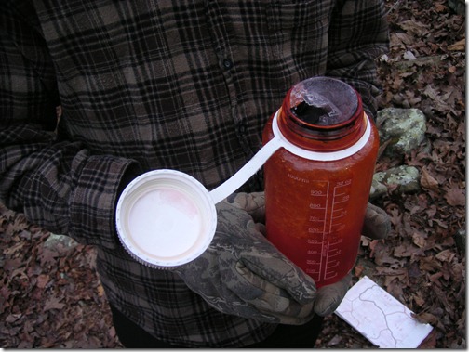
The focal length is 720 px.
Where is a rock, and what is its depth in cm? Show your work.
Location: (401, 130)
Edge pixels: (385, 153), (415, 109)
Size in the image = sqrt((415 - 385)^2 + (153 - 109)^2) = 53 px
True size: about 11.1 cm
Depth = focal length * true size / size in the image = 720 * 11.1 / 53 = 150.8 cm
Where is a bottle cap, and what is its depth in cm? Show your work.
Location: (166, 218)
Edge pixels: (116, 217), (216, 219)
Size in the image = sqrt((216 - 116)^2 + (219 - 217)^2) = 100 px
True size: about 7.9 cm
Depth = focal length * true size / size in the image = 720 * 7.9 / 100 = 56.9 cm
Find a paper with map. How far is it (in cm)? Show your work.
Location: (381, 317)
Edge pixels: (345, 295), (421, 342)
Size in the image = sqrt((421 - 345)^2 + (342 - 295)^2) = 89 px
True size: about 14.9 cm
Depth = focal length * true size / size in the image = 720 * 14.9 / 89 = 120.5 cm
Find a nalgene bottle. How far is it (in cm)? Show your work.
Location: (320, 177)
Edge pixels: (316, 283), (324, 77)
Size in the image = sqrt((324 - 316)^2 + (283 - 77)^2) = 206 px
True size: about 16.3 cm
Depth = focal length * true size / size in the image = 720 * 16.3 / 206 = 57.0 cm
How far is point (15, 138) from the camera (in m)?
0.672
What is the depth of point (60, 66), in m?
0.644
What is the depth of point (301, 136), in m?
0.553
